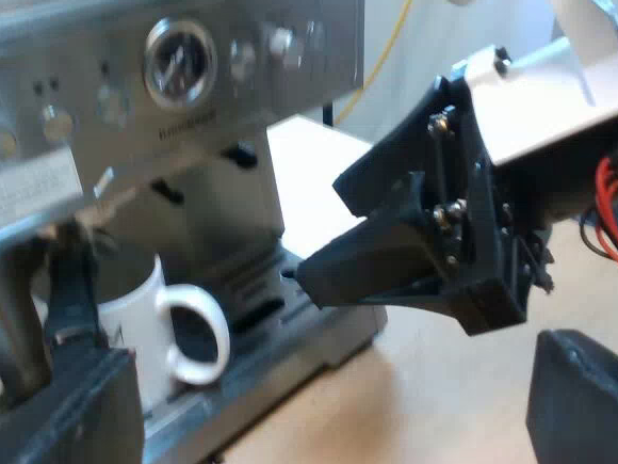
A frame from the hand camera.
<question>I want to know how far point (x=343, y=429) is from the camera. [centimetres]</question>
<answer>49.6 centimetres</answer>
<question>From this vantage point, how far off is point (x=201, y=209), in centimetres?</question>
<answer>54.0 centimetres</answer>
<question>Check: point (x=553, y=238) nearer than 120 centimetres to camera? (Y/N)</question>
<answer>Y</answer>
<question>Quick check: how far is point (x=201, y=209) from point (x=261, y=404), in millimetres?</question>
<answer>167 millimetres</answer>
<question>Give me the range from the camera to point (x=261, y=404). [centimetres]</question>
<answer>48.2 centimetres</answer>
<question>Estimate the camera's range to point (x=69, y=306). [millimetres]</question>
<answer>316 millimetres</answer>
